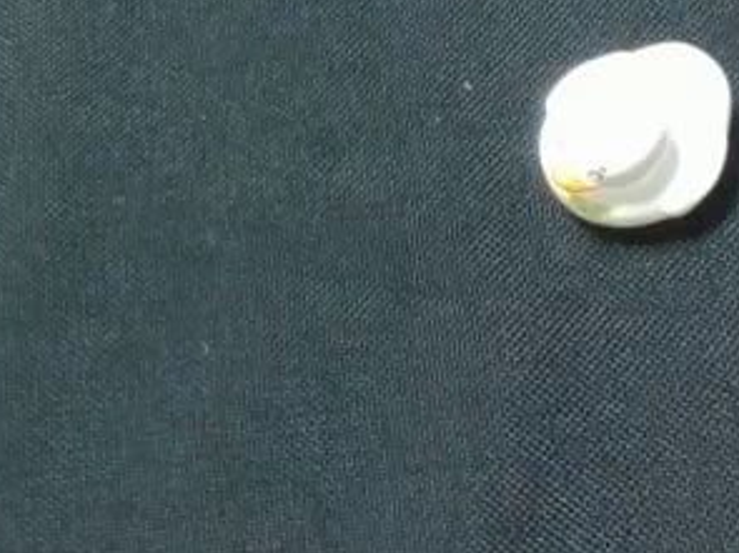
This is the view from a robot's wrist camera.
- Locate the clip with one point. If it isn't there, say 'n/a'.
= n/a
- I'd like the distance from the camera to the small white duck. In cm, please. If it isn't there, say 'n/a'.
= 36.7
